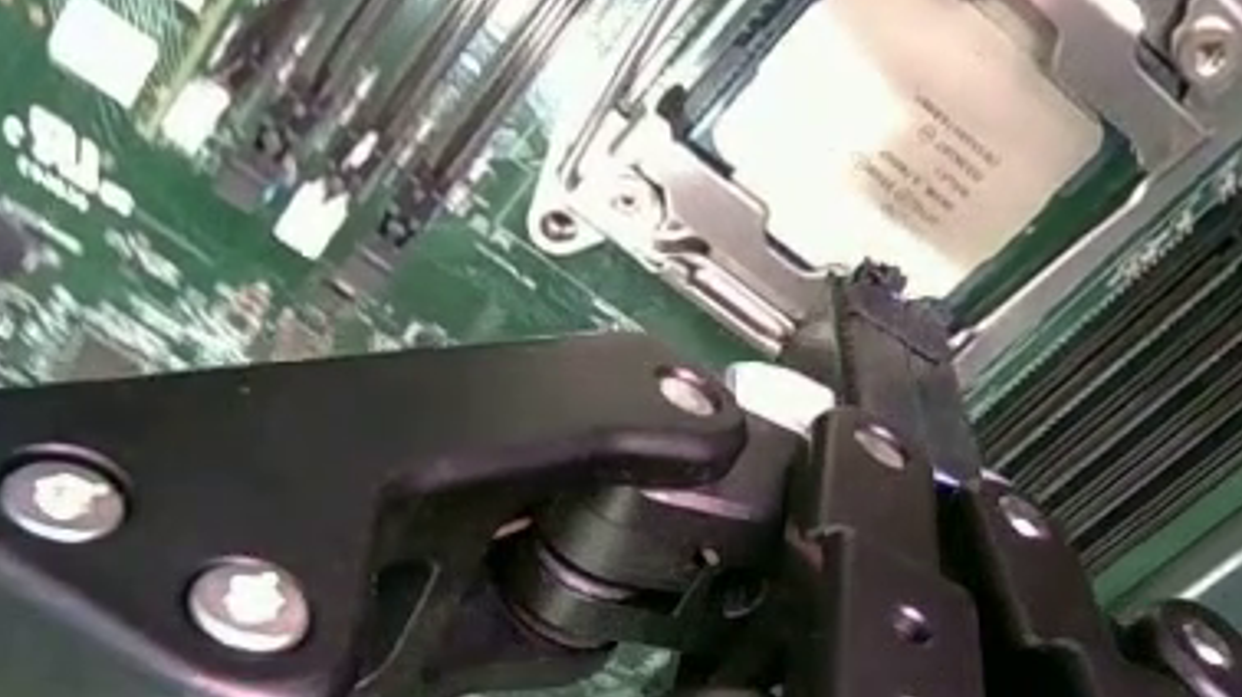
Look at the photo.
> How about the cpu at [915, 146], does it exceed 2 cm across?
yes
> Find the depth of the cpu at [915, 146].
~7.1 in
